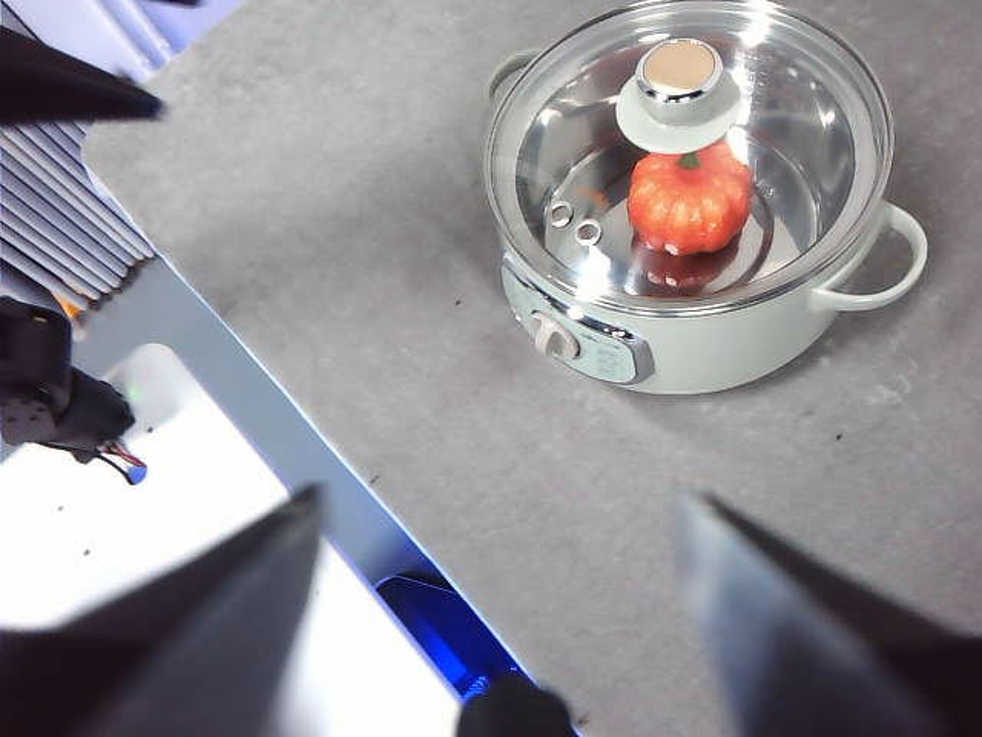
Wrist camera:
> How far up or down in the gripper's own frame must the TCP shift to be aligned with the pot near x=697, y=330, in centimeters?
5.1 cm down.
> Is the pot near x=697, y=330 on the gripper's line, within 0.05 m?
No.
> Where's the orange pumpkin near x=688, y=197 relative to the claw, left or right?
Right.
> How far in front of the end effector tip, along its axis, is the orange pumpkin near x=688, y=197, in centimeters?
34.1 cm.
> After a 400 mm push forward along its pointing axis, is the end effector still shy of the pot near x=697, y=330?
No.
